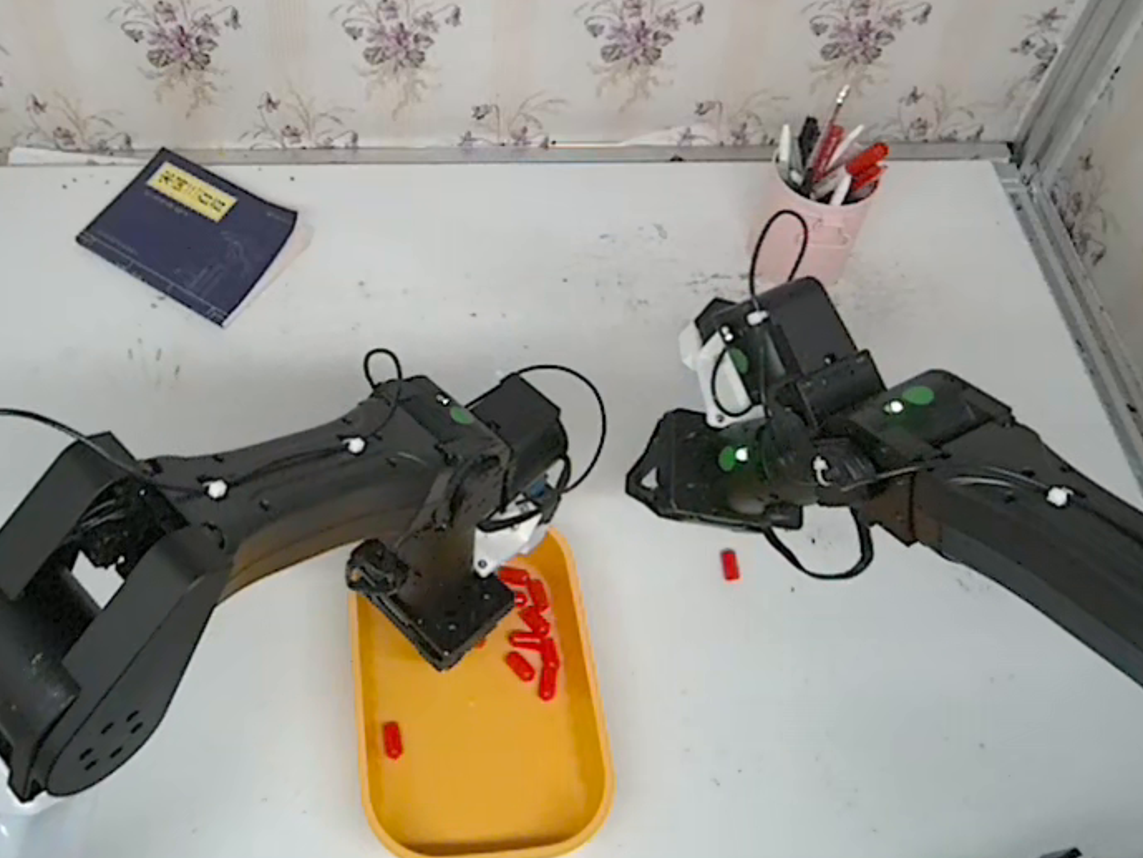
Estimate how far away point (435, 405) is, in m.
0.69
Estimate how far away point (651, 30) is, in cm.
117.2
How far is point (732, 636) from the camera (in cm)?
92.8
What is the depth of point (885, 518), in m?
0.61
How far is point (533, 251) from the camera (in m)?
1.16
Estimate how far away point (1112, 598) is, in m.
0.51
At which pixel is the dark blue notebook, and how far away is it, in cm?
(216, 244), 114.3 cm
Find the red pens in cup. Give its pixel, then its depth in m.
(828, 158), 1.086 m
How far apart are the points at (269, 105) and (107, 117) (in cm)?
16.8
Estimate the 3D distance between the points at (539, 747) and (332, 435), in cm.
36.6
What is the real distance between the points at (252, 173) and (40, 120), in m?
0.23
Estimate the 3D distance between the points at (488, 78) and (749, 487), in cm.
58.4
